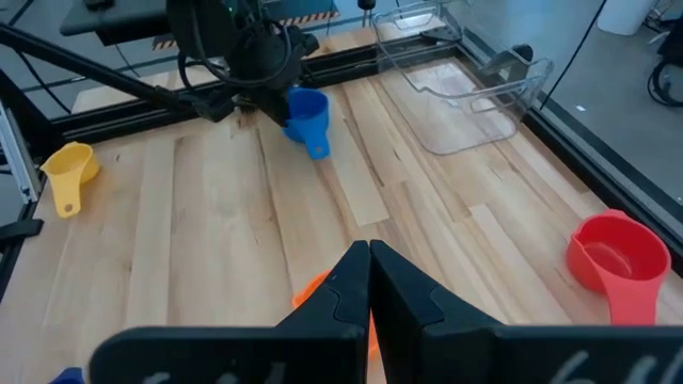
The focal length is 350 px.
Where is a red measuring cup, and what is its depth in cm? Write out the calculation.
Position in the image: (617, 254)
Opposite edges: (595, 290), (659, 239)
Apparent span = sqrt((659 - 595)**2 + (290 - 239)**2) = 82 px
Physical span ~ 7.8 cm
Distance from the camera = focal length * physical span / apparent span = 350 * 7.8 / 82 = 33.3 cm
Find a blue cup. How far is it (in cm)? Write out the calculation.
Position in the image: (304, 129)
Opposite edges: (287, 124), (328, 123)
Apparent span = sqrt((328 - 287)**2 + (124 - 123)**2) = 41 px
Physical span ~ 5.8 cm
Distance from the camera = focal length * physical span / apparent span = 350 * 5.8 / 41 = 49.5 cm
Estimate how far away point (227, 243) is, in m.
0.430
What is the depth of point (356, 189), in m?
0.468
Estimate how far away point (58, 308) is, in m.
0.392
